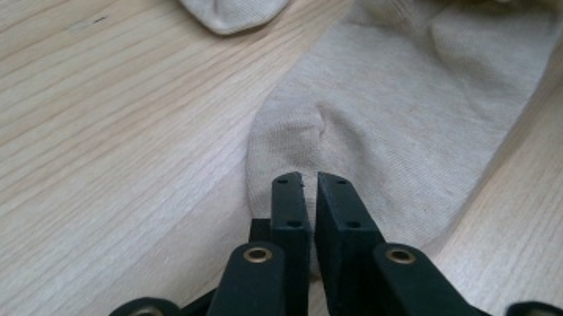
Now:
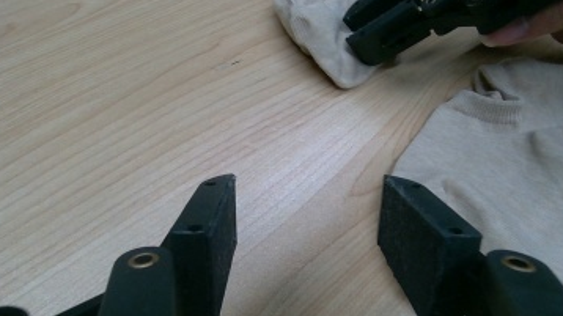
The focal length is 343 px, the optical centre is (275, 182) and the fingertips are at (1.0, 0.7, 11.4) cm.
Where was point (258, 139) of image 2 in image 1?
[121, 130]
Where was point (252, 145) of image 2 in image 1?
[111, 140]
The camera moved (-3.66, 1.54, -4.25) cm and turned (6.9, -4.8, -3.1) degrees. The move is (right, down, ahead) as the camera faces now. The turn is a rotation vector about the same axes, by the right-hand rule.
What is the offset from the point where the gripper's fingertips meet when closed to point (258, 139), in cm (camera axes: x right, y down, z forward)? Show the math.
Same point in image 1: (121, 130)
Lens distortion: small
Without the rotation = (121, 130) rotated by (-6.9, 4.8, 3.1) degrees = (158, 166)
Parallax in x = 158 - 258 = -100 px
Pixels from centre = 158 - 275 = -117 px
Depth = (focal length * move right - pixels from centre * move ahead) / parallax = (343 * (-3.66) - (-117) * (-4.25)) / (-100) = (-1255.38 - 497.25) / (-100) = -1752.63 / (-100) = 17.5 cm
Right of the camera = (x - centre x) * depth / focal length = (258 - 275) * 17.5 / 343 = -0.9 cm
Down from the camera = (y - centre y) * depth / focal length = (139 - 182) * 17.5 / 343 = -2.2 cm
From the fingertips = (right, down, depth) - fingertips = (-0.9, -2.2, 17.5) - (1.0, 0.7, 11.4) = (-1.9, -2.9, 6.1) cm
If I closed now, would that point be between the fingertips? no
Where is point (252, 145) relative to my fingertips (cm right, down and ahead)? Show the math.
Same point in image 1: (111, 140)
Lens distortion: small
Without the rotation = (111, 140) rotated by (-6.9, 4.8, 3.1) degrees = (148, 175)
Parallax in x = 148 - 252 = -104 px
Pixels from centre = 148 - 275 = -127 px
Depth = (focal length * move right - pixels from centre * move ahead) / parallax = (343 * (-3.66) - (-127) * (-4.25)) / (-104) = (-1255.38 - 539.75) / (-104) = -1795.13 / (-104) = 17.3 cm
Right of the camera = (x - centre x) * depth / focal length = (252 - 275) * 17.3 / 343 = -1.2 cm
Down from the camera = (y - centre y) * depth / focal length = (145 - 182) * 17.3 / 343 = -1.9 cm
From the fingertips = (right, down, depth) - fingertips = (-1.2, -1.9, 17.3) - (1.0, 0.7, 11.4) = (-2.2, -2.6, 5.9) cm
If I closed now, would that point be between the fingertips? no
